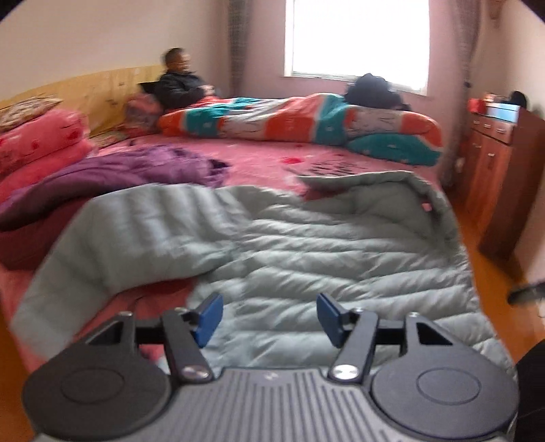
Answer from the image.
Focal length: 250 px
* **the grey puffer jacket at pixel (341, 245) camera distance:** 355 mm.
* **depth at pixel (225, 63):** 2241 mm.
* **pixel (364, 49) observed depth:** 1736 mm.
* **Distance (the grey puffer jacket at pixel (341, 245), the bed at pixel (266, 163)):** 489 mm.
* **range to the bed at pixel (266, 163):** 761 mm.
